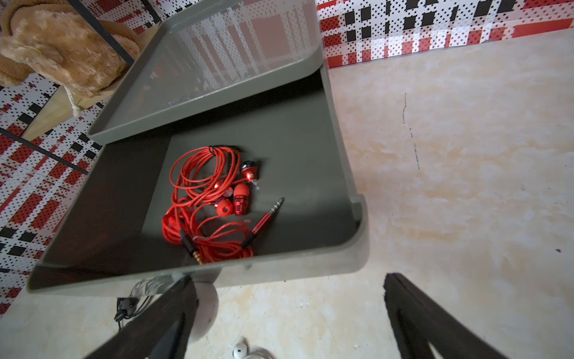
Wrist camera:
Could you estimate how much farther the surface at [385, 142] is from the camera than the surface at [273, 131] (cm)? 12.9 cm
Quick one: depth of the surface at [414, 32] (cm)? 40.0 cm
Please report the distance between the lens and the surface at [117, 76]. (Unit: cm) 33.5 cm
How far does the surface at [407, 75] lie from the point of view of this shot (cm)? 36.9 cm
